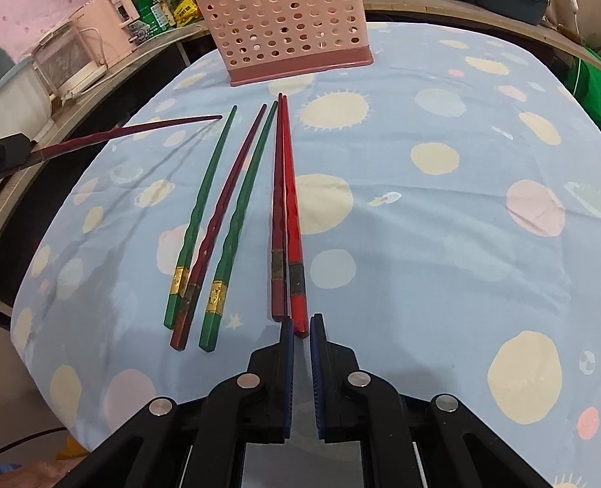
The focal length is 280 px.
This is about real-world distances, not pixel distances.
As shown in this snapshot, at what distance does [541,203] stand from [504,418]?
135 mm

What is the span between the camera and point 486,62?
25.6cm

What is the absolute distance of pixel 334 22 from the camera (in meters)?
0.243

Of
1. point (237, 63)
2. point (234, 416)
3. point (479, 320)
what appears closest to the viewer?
point (234, 416)

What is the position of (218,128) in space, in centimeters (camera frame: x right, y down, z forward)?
(-8.2, -11.7, 26.2)

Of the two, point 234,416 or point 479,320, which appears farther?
point 479,320

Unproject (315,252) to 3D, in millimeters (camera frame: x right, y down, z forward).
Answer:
(8, 5, 157)

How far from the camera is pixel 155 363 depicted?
0.458ft

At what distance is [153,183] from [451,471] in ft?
0.936

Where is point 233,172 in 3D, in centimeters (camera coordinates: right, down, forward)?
(-5.1, -5.4, 20.8)

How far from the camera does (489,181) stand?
0.505ft

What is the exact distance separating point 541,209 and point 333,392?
172 millimetres

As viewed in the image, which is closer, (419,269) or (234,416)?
(234,416)

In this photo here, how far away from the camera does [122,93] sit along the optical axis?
53.0cm

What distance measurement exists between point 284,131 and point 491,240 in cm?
17.6

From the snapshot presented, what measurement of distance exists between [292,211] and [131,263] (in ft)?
0.422

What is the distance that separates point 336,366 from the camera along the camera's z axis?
0.085 metres

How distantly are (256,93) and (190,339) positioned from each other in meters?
0.268

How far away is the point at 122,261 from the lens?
0.192m

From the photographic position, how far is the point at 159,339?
148 mm

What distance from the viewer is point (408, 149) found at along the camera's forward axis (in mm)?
185

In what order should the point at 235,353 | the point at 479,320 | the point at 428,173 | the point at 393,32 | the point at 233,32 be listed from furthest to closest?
the point at 393,32, the point at 233,32, the point at 428,173, the point at 235,353, the point at 479,320

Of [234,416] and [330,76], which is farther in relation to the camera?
[330,76]
